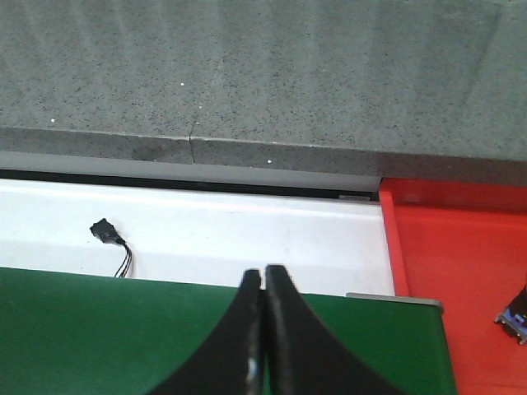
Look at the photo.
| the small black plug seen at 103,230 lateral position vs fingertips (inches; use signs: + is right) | -7.3 |
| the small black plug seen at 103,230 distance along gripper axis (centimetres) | 32.8 |
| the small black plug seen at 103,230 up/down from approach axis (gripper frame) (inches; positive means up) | -5.5 |
